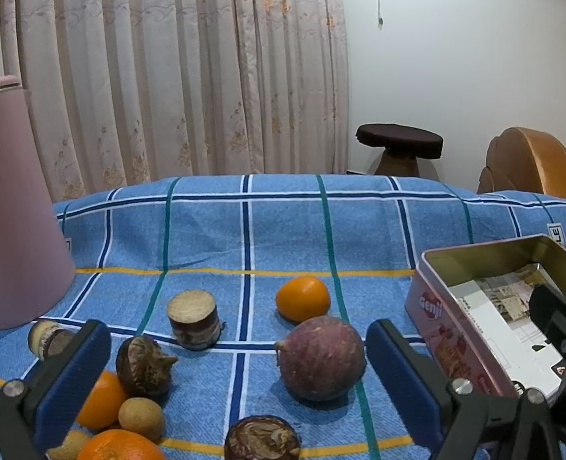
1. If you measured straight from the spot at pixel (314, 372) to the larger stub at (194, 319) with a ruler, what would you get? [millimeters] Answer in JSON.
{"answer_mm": 86}
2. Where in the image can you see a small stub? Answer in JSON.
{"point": [48, 338]}
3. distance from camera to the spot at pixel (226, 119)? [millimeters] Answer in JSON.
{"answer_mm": 1220}
